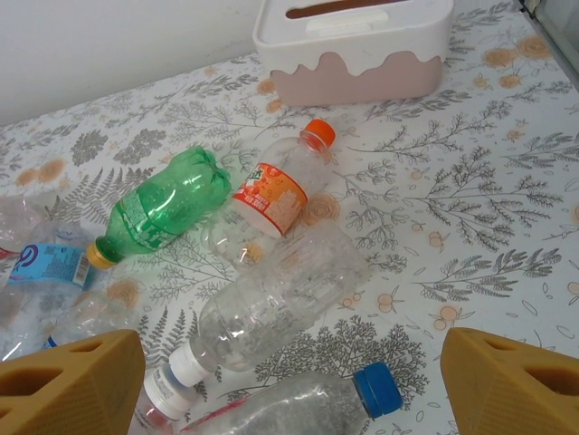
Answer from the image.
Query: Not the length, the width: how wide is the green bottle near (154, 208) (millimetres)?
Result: Around 58 millimetres across.
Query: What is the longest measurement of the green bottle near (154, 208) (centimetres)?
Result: Around 15.8 centimetres long.
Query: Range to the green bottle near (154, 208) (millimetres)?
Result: Roughly 326 millimetres.
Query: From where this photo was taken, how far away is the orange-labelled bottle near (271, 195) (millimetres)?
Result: 296 millimetres from the camera.
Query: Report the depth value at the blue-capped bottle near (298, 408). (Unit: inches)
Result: It's about 8.7 inches away.
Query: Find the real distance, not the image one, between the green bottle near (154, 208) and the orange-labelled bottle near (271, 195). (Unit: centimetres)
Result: About 11.4 centimetres, straight-line.
